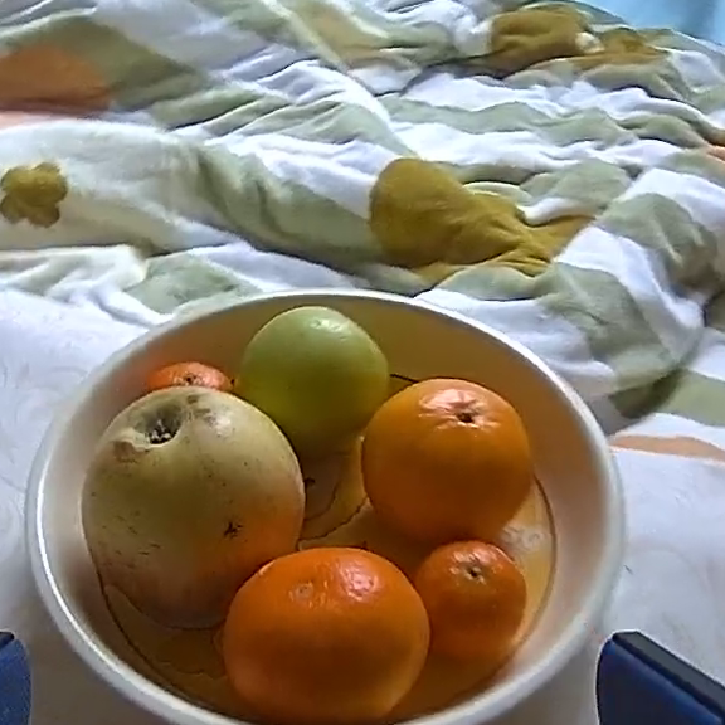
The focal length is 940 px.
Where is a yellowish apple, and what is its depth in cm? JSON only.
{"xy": [190, 505], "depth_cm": 26.5}
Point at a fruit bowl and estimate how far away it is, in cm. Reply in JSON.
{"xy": [590, 517], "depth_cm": 29.8}
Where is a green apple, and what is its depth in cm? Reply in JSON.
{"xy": [316, 373], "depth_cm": 31.6}
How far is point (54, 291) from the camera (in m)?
0.717
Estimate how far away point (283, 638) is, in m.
0.247
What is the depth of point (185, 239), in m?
0.750
